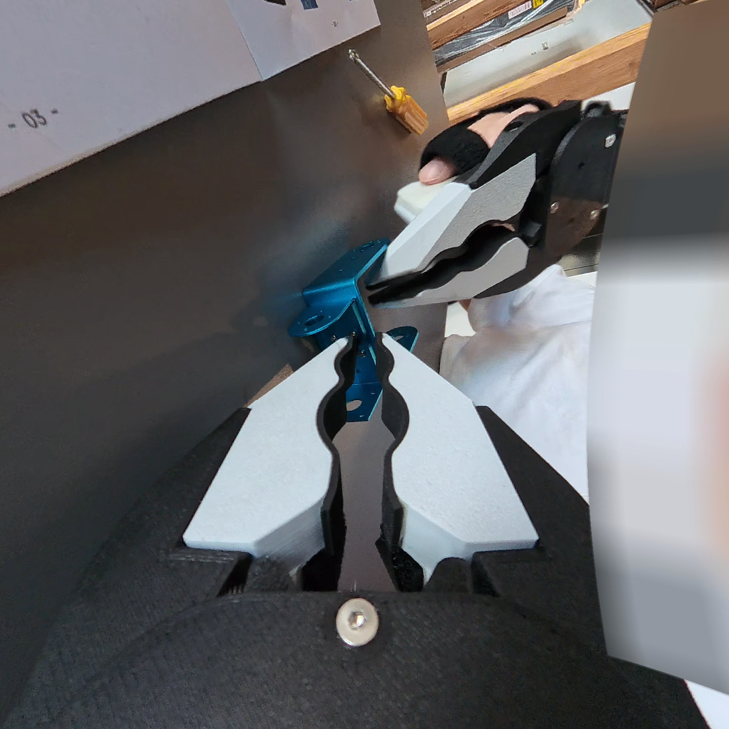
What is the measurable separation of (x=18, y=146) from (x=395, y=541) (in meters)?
0.107

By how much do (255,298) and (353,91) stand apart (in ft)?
0.580

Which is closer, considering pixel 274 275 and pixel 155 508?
pixel 155 508

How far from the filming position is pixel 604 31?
15.187ft

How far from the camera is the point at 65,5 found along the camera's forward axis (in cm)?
7.5

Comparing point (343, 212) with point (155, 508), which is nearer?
point (155, 508)

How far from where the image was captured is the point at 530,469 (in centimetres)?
7.7

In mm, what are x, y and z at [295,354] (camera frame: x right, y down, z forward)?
(-27, -4, 145)

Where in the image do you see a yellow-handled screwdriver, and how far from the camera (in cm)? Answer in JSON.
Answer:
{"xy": [404, 107], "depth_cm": 27.6}

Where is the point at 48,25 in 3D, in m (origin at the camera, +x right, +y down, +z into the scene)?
(-0.062, -0.066, 0.073)

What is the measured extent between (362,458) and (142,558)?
0.420ft

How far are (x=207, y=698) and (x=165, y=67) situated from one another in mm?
130

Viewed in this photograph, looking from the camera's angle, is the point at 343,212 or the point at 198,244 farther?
the point at 343,212

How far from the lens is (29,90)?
0.230ft

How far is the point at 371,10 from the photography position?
0.873 feet

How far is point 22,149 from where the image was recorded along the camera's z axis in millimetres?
69

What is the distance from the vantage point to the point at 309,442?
0.085 metres

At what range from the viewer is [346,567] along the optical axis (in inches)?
6.29
